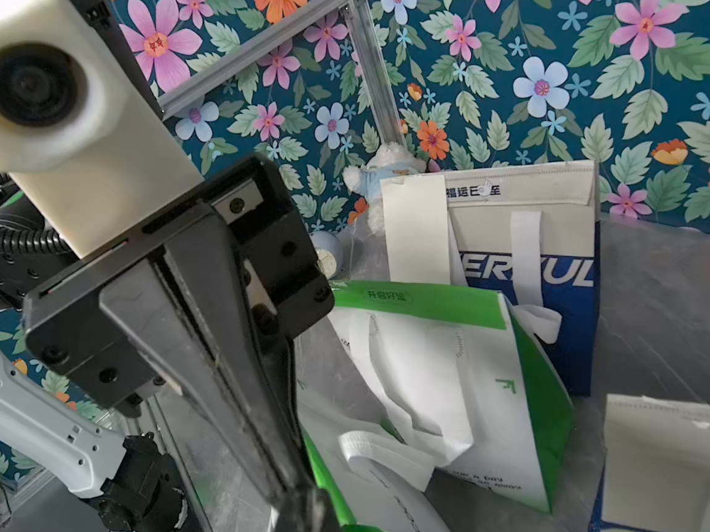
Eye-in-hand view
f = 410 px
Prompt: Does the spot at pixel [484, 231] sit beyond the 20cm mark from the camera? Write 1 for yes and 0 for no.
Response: 1

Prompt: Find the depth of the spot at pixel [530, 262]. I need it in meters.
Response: about 0.418m

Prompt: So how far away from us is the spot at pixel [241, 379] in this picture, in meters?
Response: about 0.105m

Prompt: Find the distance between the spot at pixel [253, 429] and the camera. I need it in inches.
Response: about 4.0in

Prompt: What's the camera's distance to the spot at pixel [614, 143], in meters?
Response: about 0.648m

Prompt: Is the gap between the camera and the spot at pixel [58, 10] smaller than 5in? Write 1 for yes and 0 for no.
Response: 1

